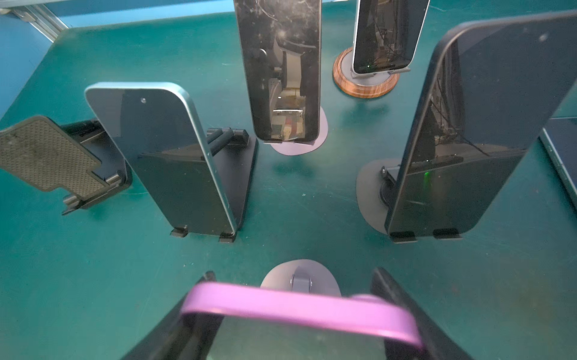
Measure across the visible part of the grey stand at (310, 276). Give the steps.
Actual span: about 6.7 cm
Opposite edges: (268, 272), (335, 279)
Apparent span = sqrt((335 - 268)^2 + (279 - 272)^2) = 67 px
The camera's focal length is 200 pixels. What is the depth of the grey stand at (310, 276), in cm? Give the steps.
Depth = focal length * actual span / apparent span = 200 * 6.7 / 67 = 20.0 cm
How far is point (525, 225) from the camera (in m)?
0.20
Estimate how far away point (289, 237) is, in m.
0.22
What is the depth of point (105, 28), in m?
0.42
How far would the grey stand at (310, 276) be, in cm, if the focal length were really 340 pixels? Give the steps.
Depth = focal length * actual span / apparent span = 340 * 6.7 / 67 = 34.0 cm
